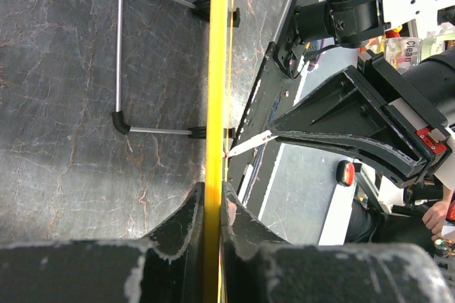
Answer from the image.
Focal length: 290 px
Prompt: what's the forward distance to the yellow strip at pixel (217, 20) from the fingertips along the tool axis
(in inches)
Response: 0.8 in

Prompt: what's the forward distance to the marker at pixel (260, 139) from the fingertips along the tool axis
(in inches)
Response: 4.0 in

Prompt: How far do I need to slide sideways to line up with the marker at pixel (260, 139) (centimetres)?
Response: right by 4.6 cm

